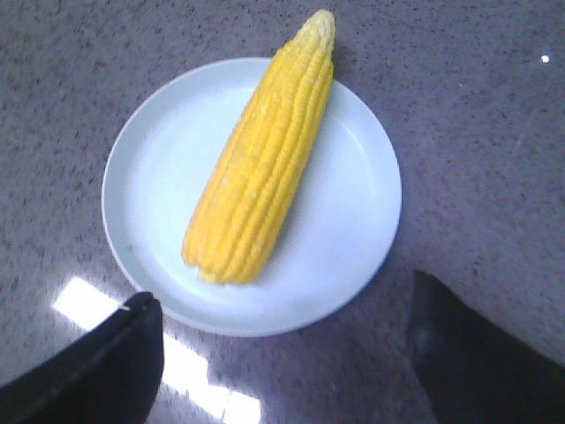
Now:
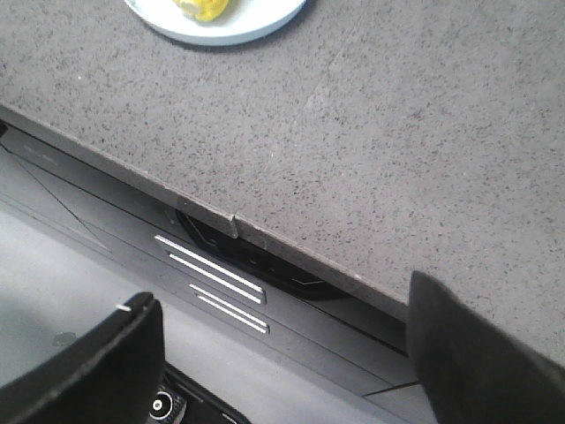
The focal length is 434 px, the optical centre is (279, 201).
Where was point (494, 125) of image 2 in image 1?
out of view
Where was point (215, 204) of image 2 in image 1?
out of view
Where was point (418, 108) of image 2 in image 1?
out of view
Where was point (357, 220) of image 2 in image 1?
out of view
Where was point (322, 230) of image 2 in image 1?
out of view
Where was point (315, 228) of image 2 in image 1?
out of view
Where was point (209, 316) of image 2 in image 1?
hidden
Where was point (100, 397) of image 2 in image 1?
on the gripper
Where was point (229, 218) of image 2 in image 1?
out of view
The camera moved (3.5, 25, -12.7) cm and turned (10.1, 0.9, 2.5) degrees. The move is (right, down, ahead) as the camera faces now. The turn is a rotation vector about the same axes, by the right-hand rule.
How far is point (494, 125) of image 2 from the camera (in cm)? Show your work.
Same point in image 1: out of view, so can't triangulate
Estimated depth ≈ 34.6 cm
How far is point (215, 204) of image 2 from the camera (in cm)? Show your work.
Same point in image 1: out of view, so can't triangulate
Estimated depth ≈ 31.5 cm
